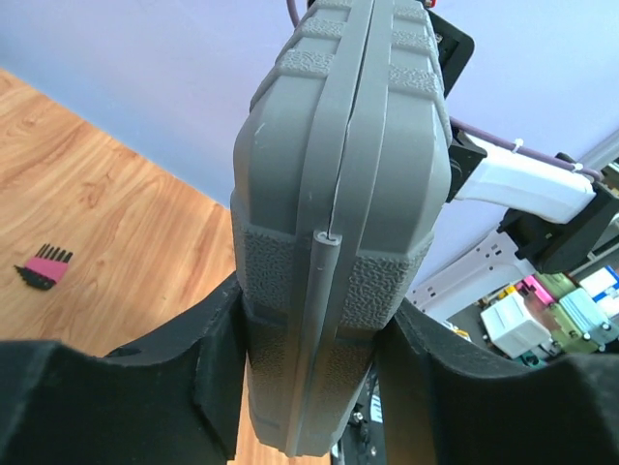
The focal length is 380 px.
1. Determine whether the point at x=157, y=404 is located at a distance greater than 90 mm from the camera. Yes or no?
No
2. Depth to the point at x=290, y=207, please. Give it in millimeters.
67 mm
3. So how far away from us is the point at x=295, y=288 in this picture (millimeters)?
79 mm
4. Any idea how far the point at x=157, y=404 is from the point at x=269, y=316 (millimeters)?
34 mm
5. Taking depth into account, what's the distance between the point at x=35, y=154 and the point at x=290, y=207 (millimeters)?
593 mm
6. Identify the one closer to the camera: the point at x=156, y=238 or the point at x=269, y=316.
The point at x=269, y=316
